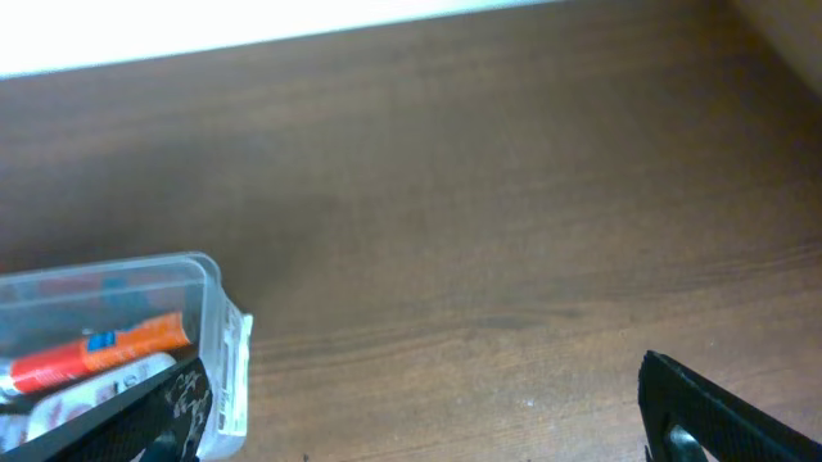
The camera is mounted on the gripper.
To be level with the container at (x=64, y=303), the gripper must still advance 17.7 centimeters.
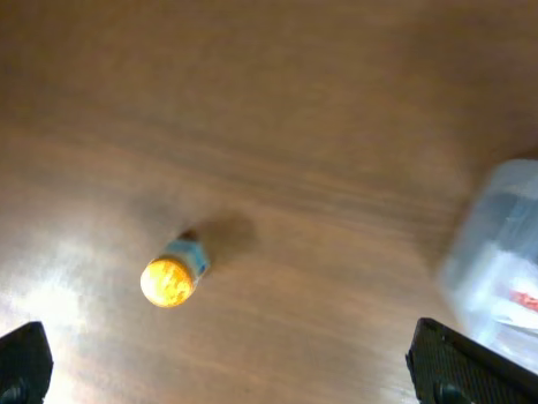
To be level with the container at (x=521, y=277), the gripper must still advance 14.7 centimeters.
